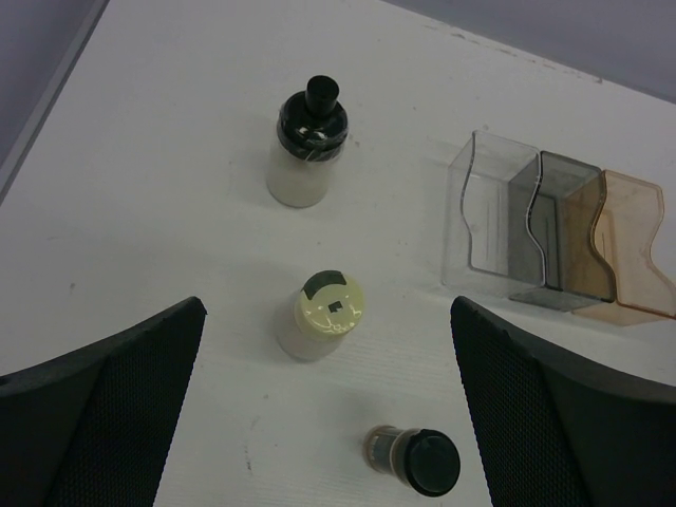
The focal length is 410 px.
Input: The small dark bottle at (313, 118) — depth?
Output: roughly 31.4 centimeters
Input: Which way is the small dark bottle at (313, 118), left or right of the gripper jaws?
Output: left
